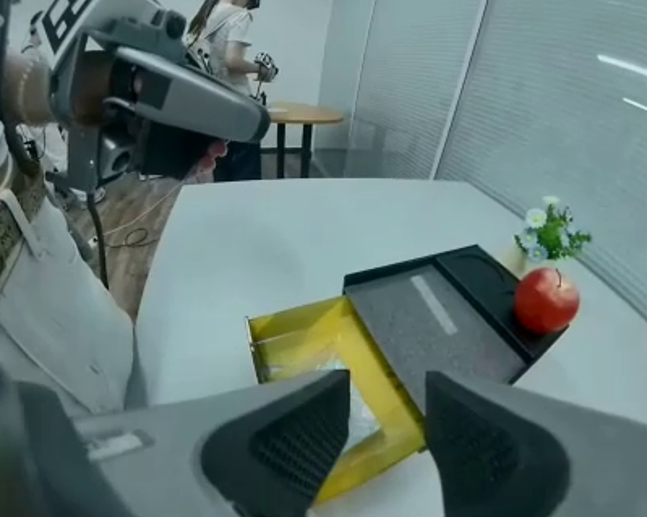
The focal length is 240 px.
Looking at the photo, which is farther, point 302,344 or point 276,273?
point 276,273

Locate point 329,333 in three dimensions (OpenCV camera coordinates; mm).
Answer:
(6, 97, 316)

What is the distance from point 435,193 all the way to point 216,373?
2.473ft

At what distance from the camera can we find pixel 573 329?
11.87 inches

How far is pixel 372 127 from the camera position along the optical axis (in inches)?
62.35

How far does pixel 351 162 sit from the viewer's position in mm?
2016

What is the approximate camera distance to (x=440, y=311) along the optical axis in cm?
27.2

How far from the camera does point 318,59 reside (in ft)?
7.686

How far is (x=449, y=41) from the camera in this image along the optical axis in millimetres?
790

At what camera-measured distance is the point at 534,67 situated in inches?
19.03

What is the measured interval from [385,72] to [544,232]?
1.551 metres

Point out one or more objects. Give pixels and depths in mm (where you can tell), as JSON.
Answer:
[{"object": "packet", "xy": [360, 418], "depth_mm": 229}, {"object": "drawer", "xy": [295, 337], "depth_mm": 309}, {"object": "person", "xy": [229, 15]}]

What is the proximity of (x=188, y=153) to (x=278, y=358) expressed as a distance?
0.230 metres

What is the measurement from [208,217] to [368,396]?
1.508ft

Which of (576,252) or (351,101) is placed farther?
(351,101)

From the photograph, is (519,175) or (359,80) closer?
(519,175)

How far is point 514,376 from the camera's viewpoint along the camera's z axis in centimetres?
19.2

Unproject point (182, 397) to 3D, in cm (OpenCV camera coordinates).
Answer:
(-16.2, 15.1, 24.8)
